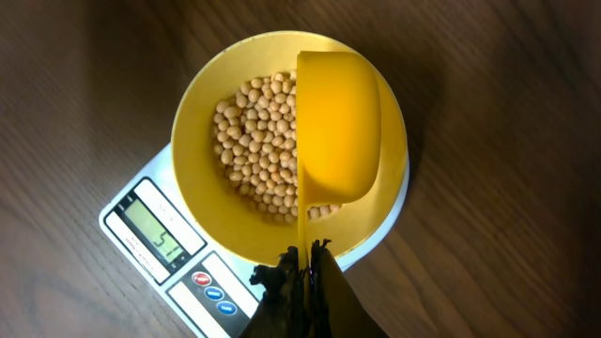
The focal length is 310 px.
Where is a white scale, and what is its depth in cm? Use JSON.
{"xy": [197, 275], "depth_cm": 22.7}
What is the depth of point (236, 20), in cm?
22.9
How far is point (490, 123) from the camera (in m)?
0.226
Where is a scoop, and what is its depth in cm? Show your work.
Pixel: (339, 116)
Opposite edges: (297, 160), (378, 159)
Size in pixels = √((378 − 297)² + (160 − 159)²) = 81 px
True size ≈ 2.7 cm
Distance = focal length × true size ÷ size in pixels = 310 × 2.7 ÷ 81 = 10.3 cm
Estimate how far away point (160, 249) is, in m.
0.228
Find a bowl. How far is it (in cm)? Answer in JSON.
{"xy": [261, 55], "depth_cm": 15.9}
